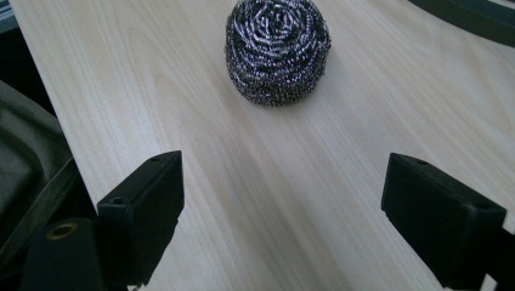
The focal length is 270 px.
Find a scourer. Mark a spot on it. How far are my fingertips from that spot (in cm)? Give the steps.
Where the fingertips would meet: at (277, 160), depth ≈ 11.2 cm
Scourer: at (277, 50), depth ≈ 13.2 cm
Ahead = object depth − fingertip depth = 13.2 − 11.2 = 2.0 cm
Right of the fingertips ≈ 0.1 cm
Down from the fingertips ≈ -5.4 cm
Total distance = √(ahead² + right² + down²) = √(2.0² + 0.1² + (-5.4)²) = 5.8 cm
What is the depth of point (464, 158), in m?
0.154
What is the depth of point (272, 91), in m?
0.141
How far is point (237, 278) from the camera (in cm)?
14.4
